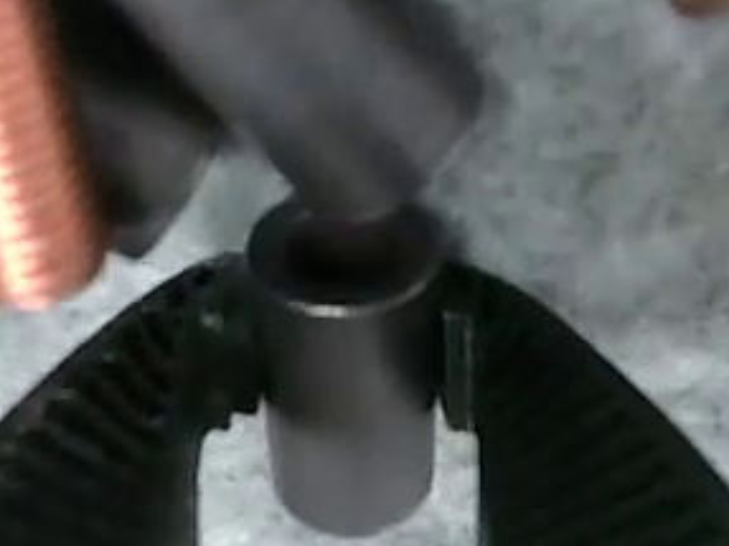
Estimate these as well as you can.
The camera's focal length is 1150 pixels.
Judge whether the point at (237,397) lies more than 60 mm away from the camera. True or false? true
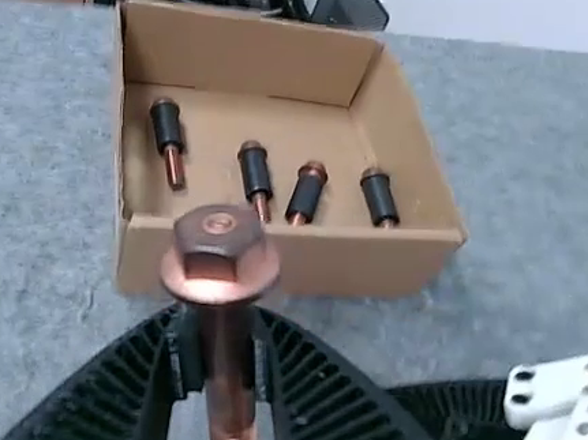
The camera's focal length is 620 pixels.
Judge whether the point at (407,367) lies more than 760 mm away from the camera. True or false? false
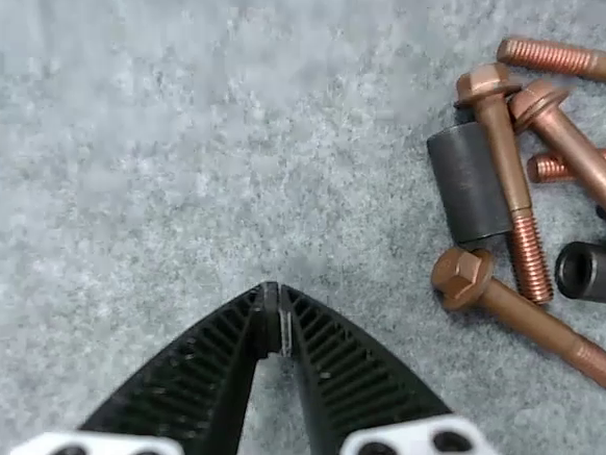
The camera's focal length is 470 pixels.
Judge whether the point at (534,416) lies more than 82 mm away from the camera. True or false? true
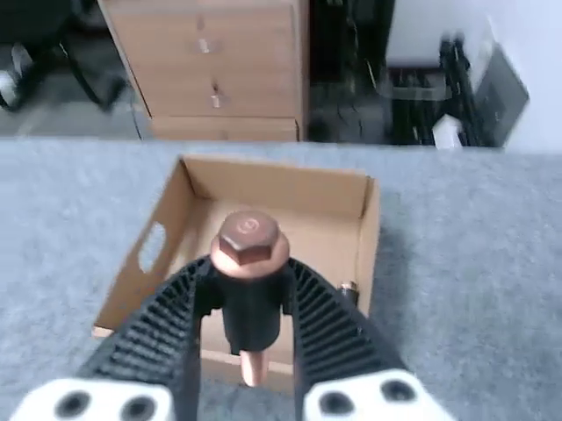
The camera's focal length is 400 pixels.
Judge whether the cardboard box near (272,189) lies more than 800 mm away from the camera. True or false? false
